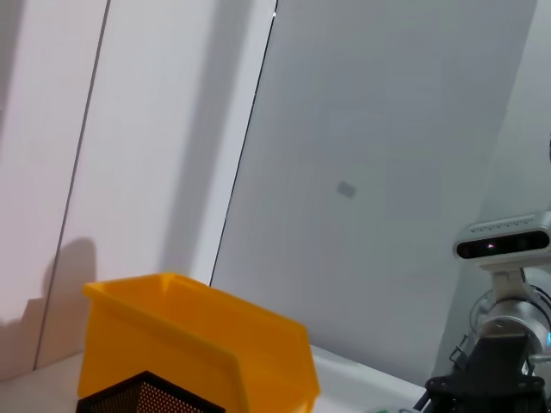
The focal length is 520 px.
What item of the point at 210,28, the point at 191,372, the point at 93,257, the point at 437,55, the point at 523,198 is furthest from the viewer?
the point at 523,198

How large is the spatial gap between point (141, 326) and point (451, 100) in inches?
23.42

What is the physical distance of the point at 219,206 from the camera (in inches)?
35.05

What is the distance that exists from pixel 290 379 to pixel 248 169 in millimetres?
465

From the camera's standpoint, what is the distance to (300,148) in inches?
35.80

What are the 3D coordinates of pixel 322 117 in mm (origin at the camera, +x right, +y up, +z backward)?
(90, 156, -893)

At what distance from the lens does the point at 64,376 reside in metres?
0.575

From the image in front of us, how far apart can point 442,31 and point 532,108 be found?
183.3 cm

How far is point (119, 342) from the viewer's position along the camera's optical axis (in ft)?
1.645

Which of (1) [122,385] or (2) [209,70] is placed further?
(2) [209,70]

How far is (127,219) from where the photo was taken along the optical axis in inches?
25.53

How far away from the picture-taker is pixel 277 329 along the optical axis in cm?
56.9

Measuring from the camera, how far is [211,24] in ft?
2.338

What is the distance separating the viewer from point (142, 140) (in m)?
0.634

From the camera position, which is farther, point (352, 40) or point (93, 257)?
point (352, 40)

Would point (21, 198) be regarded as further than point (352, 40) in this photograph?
No

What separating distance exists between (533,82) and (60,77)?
2394mm

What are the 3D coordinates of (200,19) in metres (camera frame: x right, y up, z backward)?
(-0.090, 0.246, -0.684)

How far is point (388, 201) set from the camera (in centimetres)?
86.6

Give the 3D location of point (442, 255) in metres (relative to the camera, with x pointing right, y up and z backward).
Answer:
(0.276, -0.074, -0.842)

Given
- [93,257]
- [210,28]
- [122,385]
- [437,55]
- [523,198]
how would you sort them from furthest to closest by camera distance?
1. [523,198]
2. [437,55]
3. [210,28]
4. [93,257]
5. [122,385]

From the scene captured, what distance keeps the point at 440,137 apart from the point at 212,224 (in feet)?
1.292

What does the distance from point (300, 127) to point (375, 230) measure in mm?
218
